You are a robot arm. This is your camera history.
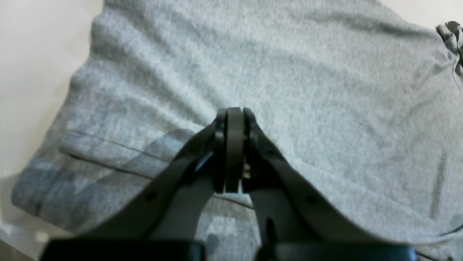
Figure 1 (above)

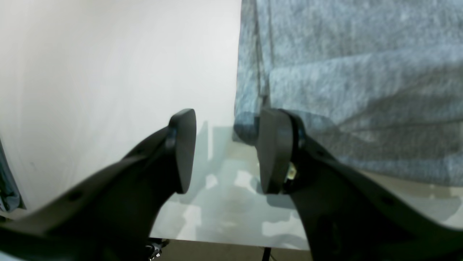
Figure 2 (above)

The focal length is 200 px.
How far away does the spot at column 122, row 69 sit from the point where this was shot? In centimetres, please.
The camera is 20.0 cm from the spot at column 122, row 69.
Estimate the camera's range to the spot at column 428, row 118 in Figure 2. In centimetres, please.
The spot at column 428, row 118 in Figure 2 sits about 12.7 cm away.
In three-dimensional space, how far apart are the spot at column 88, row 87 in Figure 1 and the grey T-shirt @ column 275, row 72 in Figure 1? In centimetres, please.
I'd say 17.6 cm.
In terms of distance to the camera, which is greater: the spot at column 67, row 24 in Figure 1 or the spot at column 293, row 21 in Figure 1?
I think the spot at column 293, row 21 in Figure 1.
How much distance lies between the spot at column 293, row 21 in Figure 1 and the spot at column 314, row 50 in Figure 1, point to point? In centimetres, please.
About 4.1 cm.
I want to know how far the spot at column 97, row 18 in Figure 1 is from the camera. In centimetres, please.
Somewhere near 17.1 cm.
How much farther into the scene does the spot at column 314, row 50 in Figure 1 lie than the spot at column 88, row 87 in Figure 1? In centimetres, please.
Around 6.4 cm, I think.
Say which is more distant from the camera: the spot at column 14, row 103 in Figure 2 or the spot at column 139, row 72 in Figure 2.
Probably the spot at column 14, row 103 in Figure 2.
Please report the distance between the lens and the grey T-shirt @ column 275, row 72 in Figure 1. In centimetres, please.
Around 21.3 cm.
